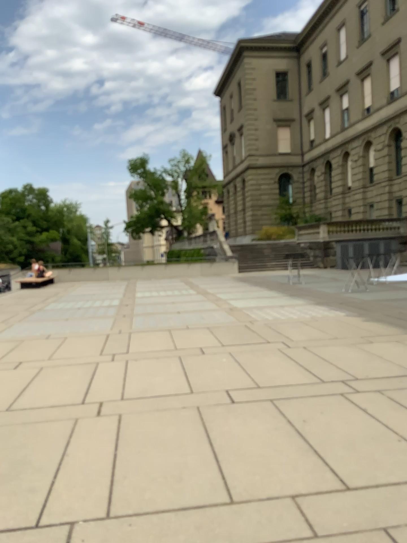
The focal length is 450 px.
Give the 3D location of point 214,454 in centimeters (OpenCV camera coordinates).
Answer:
(7, 137, 333)

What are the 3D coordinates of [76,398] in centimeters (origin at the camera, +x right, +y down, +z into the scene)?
(-135, 136, 474)

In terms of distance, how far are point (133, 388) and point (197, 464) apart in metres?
1.93

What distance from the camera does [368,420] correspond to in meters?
3.81

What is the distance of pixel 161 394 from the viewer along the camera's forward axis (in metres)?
4.71

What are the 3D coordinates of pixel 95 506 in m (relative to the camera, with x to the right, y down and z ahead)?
(-0.66, 1.43, 2.72)

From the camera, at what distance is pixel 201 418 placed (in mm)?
4031

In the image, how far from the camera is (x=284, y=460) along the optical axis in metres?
3.19

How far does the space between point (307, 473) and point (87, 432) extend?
1884 mm

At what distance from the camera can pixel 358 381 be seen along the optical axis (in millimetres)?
4742

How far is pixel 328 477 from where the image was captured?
2947mm

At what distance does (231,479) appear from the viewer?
9.75 ft

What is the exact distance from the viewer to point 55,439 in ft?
12.2

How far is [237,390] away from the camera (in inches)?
185
